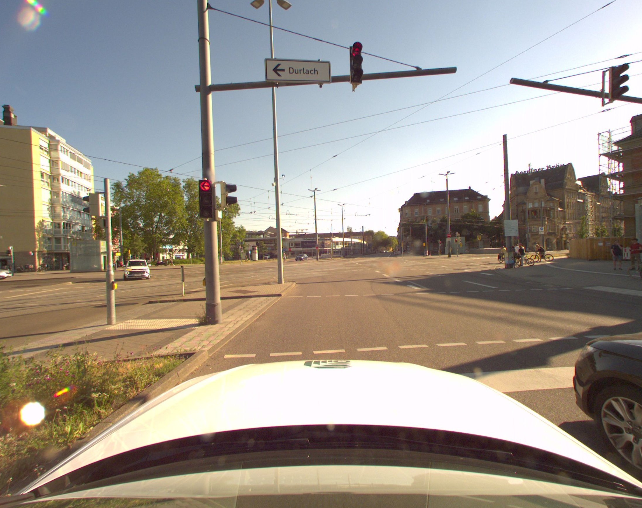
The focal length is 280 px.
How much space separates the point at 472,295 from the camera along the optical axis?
32.6 feet

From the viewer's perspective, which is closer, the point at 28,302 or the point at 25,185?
the point at 28,302

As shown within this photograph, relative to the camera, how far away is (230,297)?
10.1 m

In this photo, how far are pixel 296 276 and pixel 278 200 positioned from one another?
644 centimetres

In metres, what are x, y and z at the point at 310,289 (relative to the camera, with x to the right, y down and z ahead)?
(-0.45, 1.52, 12.27)

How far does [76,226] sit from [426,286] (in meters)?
67.7

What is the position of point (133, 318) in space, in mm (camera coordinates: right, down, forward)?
(-4993, 1684, 7577)

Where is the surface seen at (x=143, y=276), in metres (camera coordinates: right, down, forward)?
(-13.51, 1.65, 21.72)

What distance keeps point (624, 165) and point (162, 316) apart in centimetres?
3901

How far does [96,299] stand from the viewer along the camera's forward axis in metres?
11.2

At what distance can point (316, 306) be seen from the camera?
27.1 ft

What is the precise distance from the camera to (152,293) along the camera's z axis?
12898mm

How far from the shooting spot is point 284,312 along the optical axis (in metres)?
7.44

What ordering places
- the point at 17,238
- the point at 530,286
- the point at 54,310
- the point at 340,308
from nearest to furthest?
1. the point at 340,308
2. the point at 54,310
3. the point at 530,286
4. the point at 17,238

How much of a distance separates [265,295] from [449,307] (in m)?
6.12

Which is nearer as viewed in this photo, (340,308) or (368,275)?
(340,308)

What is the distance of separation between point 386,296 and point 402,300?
3.29 ft

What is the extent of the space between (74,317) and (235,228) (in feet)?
226

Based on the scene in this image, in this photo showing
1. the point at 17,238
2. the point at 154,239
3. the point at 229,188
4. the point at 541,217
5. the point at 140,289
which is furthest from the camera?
the point at 541,217

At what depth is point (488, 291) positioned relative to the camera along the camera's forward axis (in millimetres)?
10986

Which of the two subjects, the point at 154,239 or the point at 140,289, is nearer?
the point at 140,289

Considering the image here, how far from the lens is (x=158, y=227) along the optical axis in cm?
5767

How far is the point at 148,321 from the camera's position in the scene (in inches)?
278
